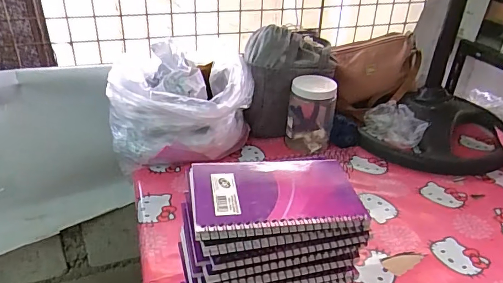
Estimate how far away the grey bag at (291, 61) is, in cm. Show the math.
Endpoints: (276, 24), (276, 137)
Actual span ~ 26.2 cm
Span in the image = 137 - 24 = 113 px
Focal length ~ 400 px
Depth = focal length * actual span / span in the image = 400 * 26.2 / 113 = 92.7 cm
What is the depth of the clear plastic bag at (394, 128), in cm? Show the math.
Endpoints: (366, 112), (422, 136)
Actual span ~ 14.5 cm
Span in the image = sqrt((422 - 366)**2 + (136 - 112)**2) = 61 px
Depth = focal length * actual span / span in the image = 400 * 14.5 / 61 = 95.1 cm
